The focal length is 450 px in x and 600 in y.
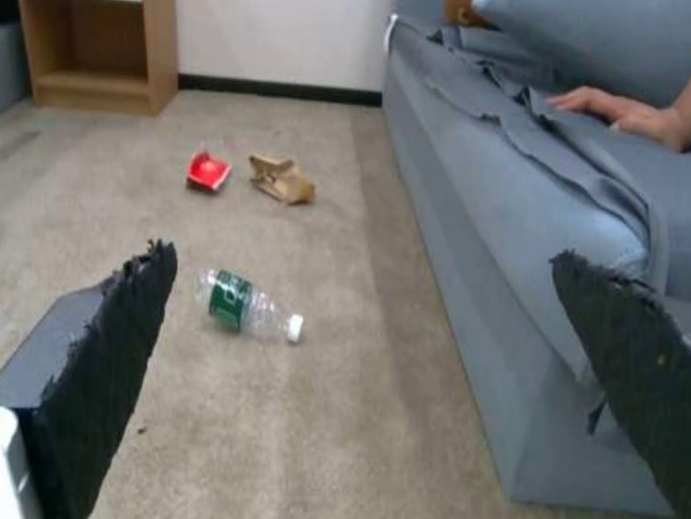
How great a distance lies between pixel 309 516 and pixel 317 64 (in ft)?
4.912

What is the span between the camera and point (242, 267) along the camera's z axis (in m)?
0.880

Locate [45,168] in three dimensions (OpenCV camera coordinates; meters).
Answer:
(-0.764, -0.174, 1.106)

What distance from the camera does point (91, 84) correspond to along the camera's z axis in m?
1.459

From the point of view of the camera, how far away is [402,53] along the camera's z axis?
49.34 inches

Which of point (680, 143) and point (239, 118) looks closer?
point (680, 143)

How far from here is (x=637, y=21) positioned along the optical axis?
0.667 metres

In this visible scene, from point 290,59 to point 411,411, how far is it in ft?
4.532

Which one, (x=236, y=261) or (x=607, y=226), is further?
(x=236, y=261)

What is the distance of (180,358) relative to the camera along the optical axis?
67.7cm

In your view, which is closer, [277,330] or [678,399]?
[678,399]

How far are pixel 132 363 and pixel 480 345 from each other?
2.076 feet

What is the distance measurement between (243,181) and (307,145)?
314 millimetres

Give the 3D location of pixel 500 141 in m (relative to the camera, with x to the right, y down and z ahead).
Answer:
(0.197, -0.113, 0.587)

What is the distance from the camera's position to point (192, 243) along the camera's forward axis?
92.8 cm

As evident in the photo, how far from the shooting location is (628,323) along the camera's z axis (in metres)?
0.098

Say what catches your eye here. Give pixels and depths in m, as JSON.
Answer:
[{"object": "bottle", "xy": [249, 306], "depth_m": 0.715}, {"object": "paper bag", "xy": [282, 178], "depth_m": 1.111}, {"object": "red wrapper", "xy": [209, 170], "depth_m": 1.125}]

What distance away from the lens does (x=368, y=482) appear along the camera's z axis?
0.559m
